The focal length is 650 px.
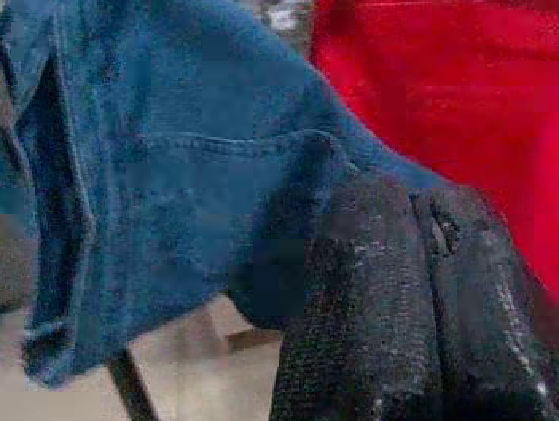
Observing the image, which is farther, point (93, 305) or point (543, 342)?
point (93, 305)

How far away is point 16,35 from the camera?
41.7 centimetres

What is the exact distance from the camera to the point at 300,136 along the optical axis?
0.399 m

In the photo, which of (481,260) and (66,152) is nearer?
(481,260)

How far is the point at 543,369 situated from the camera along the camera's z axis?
0.193 feet

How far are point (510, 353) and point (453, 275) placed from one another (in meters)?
0.013

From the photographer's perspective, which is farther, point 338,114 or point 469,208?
point 338,114

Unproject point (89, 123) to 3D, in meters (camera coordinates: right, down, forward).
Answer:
(-0.117, -0.054, 0.418)

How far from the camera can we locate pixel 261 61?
39.2 cm

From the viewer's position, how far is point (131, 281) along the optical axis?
0.460 metres

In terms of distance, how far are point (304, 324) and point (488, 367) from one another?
20mm

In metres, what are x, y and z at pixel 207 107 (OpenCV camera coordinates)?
(-0.045, -0.065, 0.419)

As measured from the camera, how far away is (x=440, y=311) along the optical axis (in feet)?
0.225

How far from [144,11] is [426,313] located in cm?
38.7

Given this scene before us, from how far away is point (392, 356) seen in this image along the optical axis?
0.061m

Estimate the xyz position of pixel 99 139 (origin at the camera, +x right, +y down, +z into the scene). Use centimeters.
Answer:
(-11.2, -4.5, 42.2)

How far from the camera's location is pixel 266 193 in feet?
1.423

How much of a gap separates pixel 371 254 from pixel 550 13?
0.450m

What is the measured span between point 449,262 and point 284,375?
0.072ft

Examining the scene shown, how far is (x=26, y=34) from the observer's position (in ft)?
1.352

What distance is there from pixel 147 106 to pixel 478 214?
1.241ft
